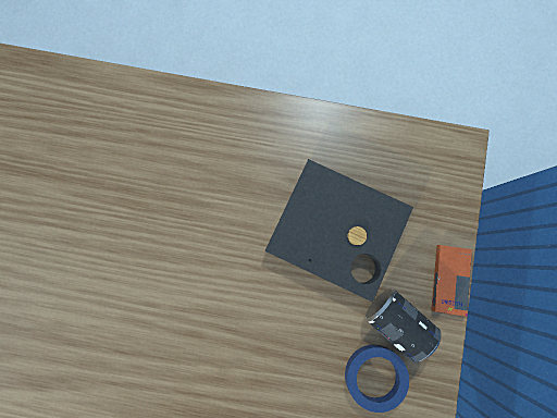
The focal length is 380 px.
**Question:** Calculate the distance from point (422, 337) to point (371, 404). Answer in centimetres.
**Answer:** 15.2

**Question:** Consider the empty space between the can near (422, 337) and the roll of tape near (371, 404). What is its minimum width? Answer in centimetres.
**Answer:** 1.0

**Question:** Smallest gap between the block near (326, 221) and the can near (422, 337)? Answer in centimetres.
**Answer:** 0.9

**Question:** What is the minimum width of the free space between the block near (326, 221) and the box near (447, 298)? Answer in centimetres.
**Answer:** 7.9

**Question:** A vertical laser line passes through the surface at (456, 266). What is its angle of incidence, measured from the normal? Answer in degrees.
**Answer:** 0

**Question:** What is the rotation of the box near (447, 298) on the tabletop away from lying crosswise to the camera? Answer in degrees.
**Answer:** 82

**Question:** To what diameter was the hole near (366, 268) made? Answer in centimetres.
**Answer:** 5.4

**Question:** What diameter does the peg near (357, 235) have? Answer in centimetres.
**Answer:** 3.3

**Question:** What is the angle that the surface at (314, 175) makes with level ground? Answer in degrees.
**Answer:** 0

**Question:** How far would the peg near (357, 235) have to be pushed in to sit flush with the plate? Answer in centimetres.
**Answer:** 0.8

